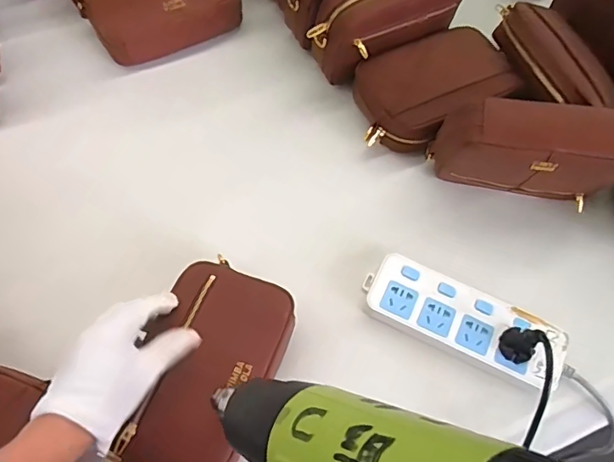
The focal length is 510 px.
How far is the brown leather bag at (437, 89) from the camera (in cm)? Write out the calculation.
Opposite edges: (366, 139), (520, 79)
Physical span ~ 21.0 cm
Span in the image = sqrt((520 - 366)**2 + (139 - 79)**2) = 165 px
Distance from the camera = focal length * physical span / span in the image = 510 * 21.0 / 165 = 64.9 cm
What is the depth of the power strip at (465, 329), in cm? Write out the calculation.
Opposite edges: (366, 276), (564, 366)
Physical span ~ 22.8 cm
Span in the image = sqrt((564 - 366)**2 + (366 - 276)**2) = 217 px
Distance from the camera = focal length * physical span / span in the image = 510 * 22.8 / 217 = 53.6 cm
